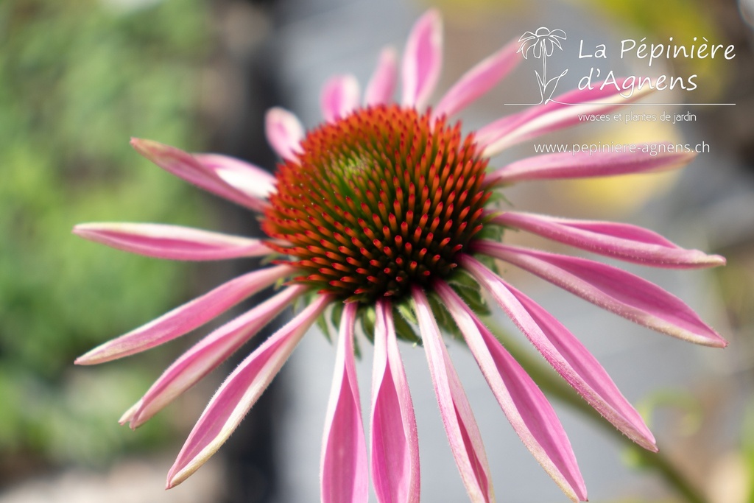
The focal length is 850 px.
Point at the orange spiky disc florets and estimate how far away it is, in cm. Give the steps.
Position in the image: (378, 202)
Edges: (272, 245), (484, 159)
Size in the image = sqrt((484 - 272)^2 + (245 - 159)^2) = 229 px
Real size ≈ 3.4 cm
Distance from the camera = focal length * real size / size in the image = 850 * 3.4 / 229 = 12.6 cm
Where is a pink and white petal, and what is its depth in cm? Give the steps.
Position in the image: (609, 292)
Edges: (480, 240), (727, 342)
Size in the image = sqrt((727 - 480)^2 + (342 - 240)^2) = 267 px
Real size ≈ 3.5 cm
Distance from the camera = focal length * real size / size in the image = 850 * 3.5 / 267 = 11.1 cm
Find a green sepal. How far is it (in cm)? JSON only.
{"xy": [443, 317], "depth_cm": 11.8}
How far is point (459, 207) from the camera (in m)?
0.123
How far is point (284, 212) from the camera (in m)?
0.131
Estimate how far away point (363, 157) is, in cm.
13.2
